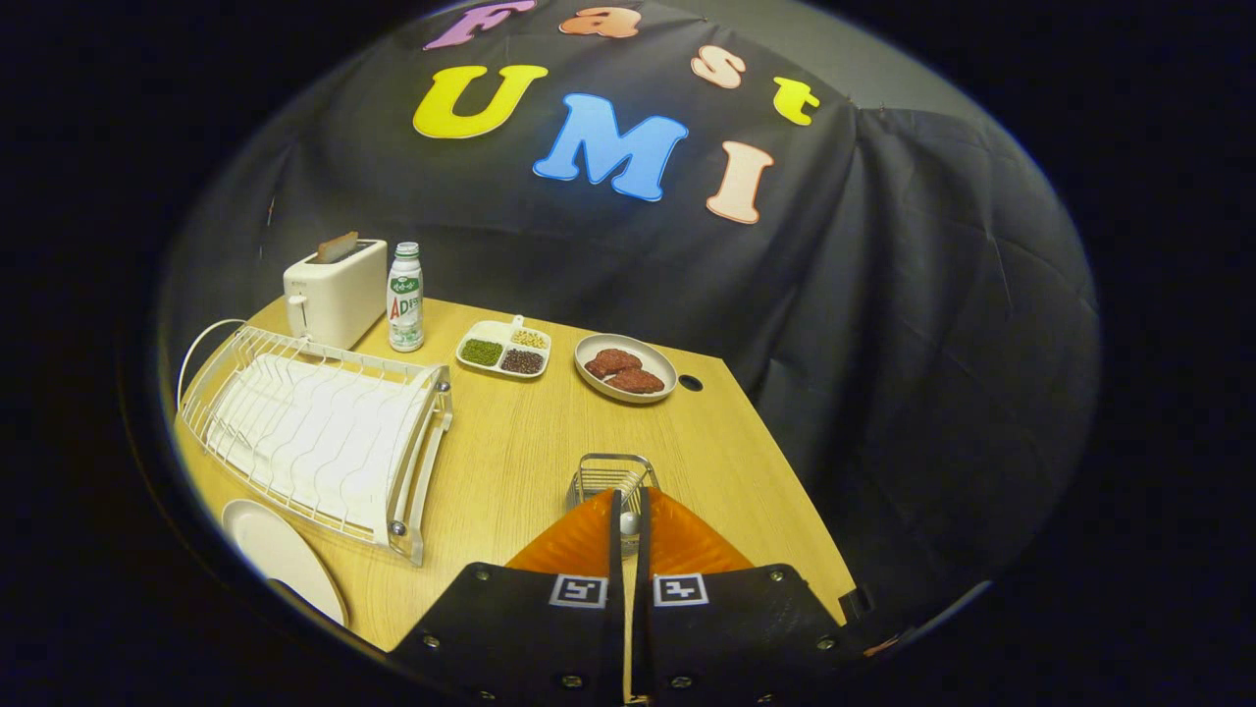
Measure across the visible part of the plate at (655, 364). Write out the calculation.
Actual span: about 20.7 cm
Opposite edges: (575, 349), (673, 388)
Span in pixels = sqrt((673 - 575)^2 + (388 - 349)^2) = 105 px
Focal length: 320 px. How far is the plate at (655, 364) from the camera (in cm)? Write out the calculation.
Distance from the camera = focal length * actual span / span in pixels = 320 * 20.7 / 105 = 63.1 cm
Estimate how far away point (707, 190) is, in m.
0.746
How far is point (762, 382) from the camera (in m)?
1.029
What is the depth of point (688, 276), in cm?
87.5
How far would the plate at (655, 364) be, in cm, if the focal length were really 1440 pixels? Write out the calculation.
Distance from the camera = focal length * actual span / span in pixels = 1440 * 20.7 / 105 = 283.9 cm
